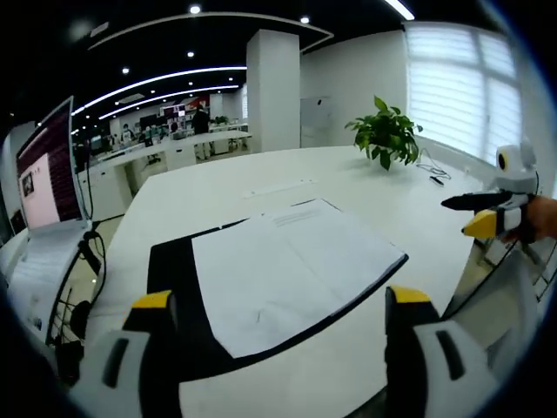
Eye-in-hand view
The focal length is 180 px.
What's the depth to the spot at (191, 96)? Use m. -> 5.293
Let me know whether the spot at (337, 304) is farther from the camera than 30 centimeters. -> No
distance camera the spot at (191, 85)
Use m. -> 4.872
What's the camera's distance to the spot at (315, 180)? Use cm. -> 68.8
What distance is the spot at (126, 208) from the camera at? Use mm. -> 1878
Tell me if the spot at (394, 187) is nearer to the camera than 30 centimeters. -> No
